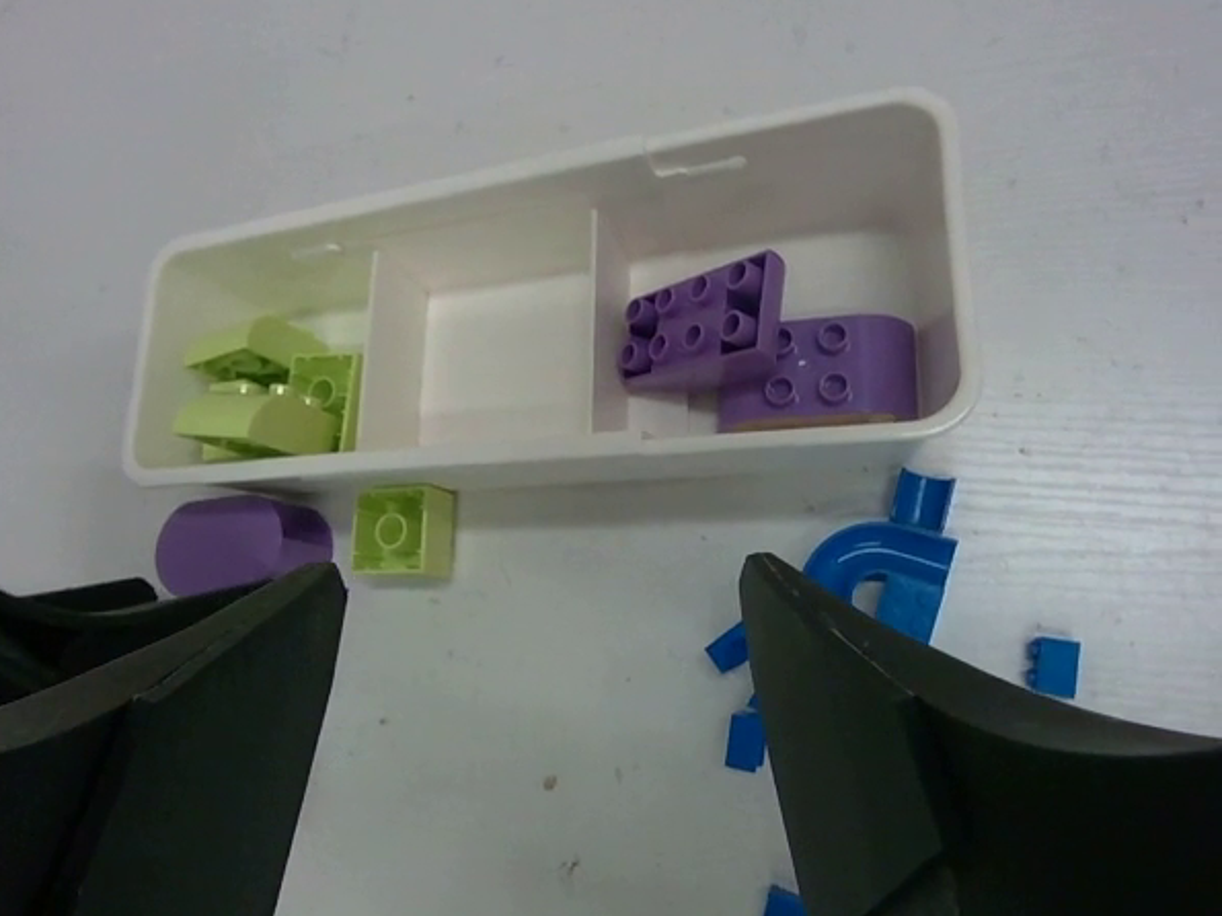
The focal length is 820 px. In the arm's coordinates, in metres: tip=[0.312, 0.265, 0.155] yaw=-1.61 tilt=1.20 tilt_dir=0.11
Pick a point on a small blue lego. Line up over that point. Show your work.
Small blue lego: pixel (1054, 658)
Spot straight below the gripper: (707, 636)
Offset right in the picture ≈ 0.099 m
Offset up in the picture ≈ -0.011 m
Picture right, in the arm's axes = (cos(yaw), sin(yaw)) = (cos(-1.61), sin(-1.61)) = (-0.039, -0.999)
Picture up, in the arm's axes = (-sin(yaw), cos(yaw)) = (0.999, -0.039)
Move = offset right · picture right + offset up · picture up = 0.099 · (-0.039, -0.999) + (-0.011) · (0.999, -0.039) = (-0.015, -0.098) m
Goal = tip + move = (0.312, 0.265) + (-0.015, -0.098) = (0.297, 0.167) m
Length of the move = √((-0.015)² + (-0.098)²) = 0.099 m
Lined up to begin with (within 0.02 m)? 0.099 ≥ 0.02, so no
